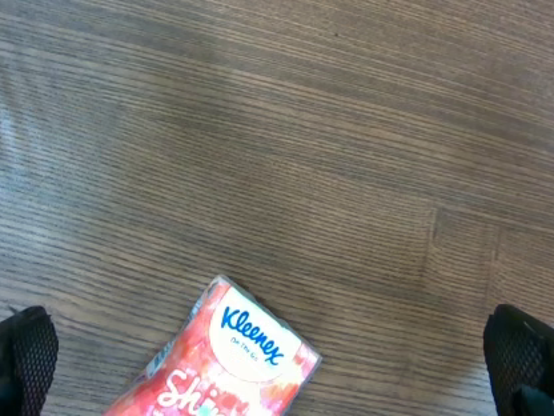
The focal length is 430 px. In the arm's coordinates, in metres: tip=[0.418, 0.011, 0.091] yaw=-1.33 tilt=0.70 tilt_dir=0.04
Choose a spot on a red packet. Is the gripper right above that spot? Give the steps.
Red packet: at (235, 367)
Going straight down, the gripper lands at: (237, 307)
Offset right in the image ≈ 0.000 m
Offset up in the image ≈ -0.022 m
Image right, in the arm's axes = (cos(yaw), sin(yaw)) = (cos(-1.33), sin(-1.33)) = (0.238, -0.971)
Image up, in the arm's axes = (-sin(yaw), cos(yaw)) = (0.971, 0.238)
Move = offset right * image right + offset up * image up = 0.000 * (0.238, -0.971) + (-0.022) * (0.971, 0.238) = (-0.021, -0.005) m
Goal = tip + move = (0.418, 0.011) + (-0.021, -0.005) = (0.397, 0.006) m
Distance to move = sqrt((-0.021)^2 + (-0.005)^2) = 0.022 m
Lined up (within 0.02 m)? 0.022 >= 0.02, so no
